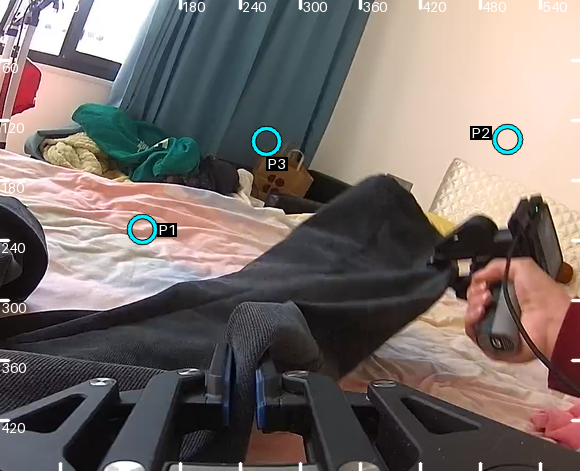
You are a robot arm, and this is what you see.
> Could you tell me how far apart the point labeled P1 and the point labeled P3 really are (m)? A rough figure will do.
1.8
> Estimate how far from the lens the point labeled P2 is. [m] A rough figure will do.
1.6
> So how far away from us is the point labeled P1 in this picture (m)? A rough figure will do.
0.6
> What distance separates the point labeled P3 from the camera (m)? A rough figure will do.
2.3
